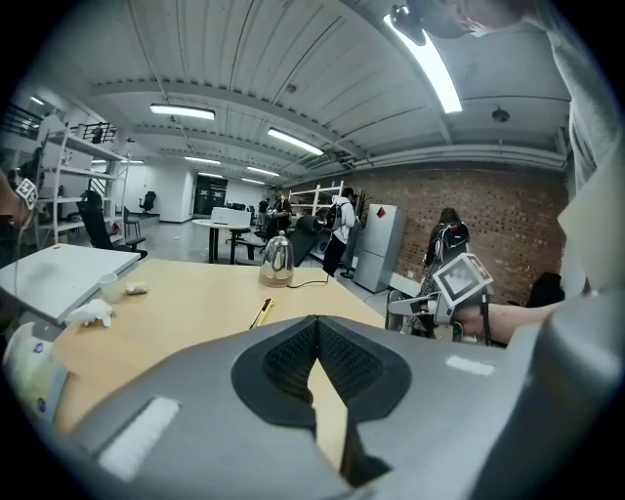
Estimate the extra distance from the camera to the spot at pixel [207, 242] compared with the spot at pixel [382, 131]. 1.21 m.
How much farther away does the spot at pixel [202, 312] sit than the spot at pixel [194, 339]? 0.10 m.
The spot at pixel [217, 263] — depth? 2.32 m.
